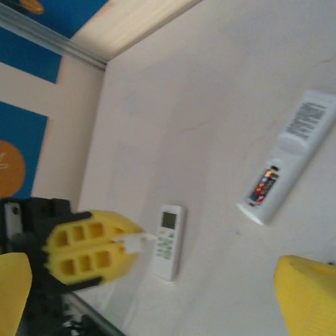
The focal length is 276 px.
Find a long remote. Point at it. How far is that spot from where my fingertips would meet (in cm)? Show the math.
Where the fingertips would meet: pixel (152, 266), depth ≈ 9.4 cm
Long remote: pixel (292, 155), depth ≈ 34.1 cm
Forward = object depth - fingertip depth = 34.1 - 9.4 = 24.7 cm
Right of the fingertips ≈ 17.8 cm
Down from the fingertips ≈ -5.0 cm
Total distance = √(forward² + right² + down²) = √(24.7² + 17.8² + (-5.0)²) = 30.9 cm
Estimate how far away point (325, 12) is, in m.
0.365
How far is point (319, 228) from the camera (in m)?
0.315
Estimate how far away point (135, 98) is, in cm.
70.8
